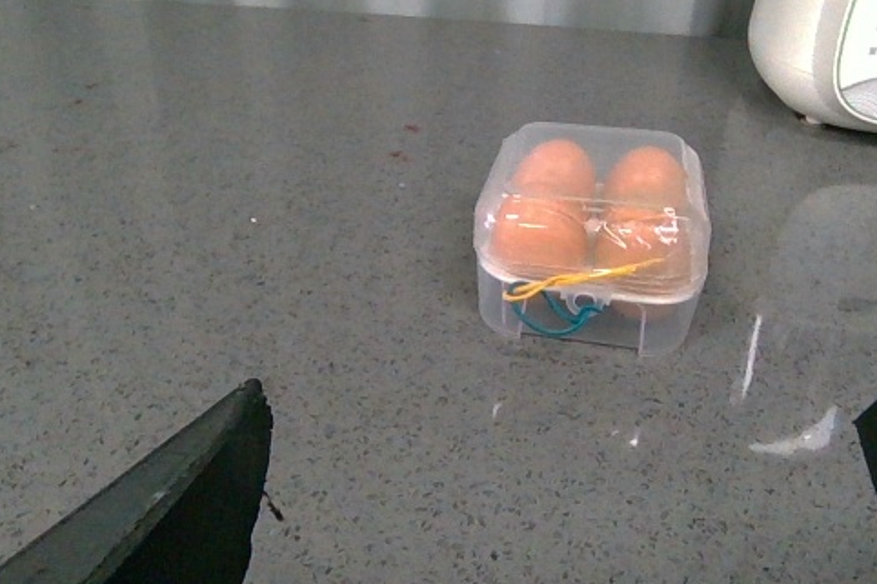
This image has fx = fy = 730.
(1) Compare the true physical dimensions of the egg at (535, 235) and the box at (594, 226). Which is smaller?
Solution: The egg
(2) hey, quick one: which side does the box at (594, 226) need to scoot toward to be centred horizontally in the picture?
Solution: Left
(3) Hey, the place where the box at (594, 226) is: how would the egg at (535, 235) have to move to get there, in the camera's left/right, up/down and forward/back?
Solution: Right 2.5 centimeters, up 0.4 centimeters, forward 1.1 centimeters
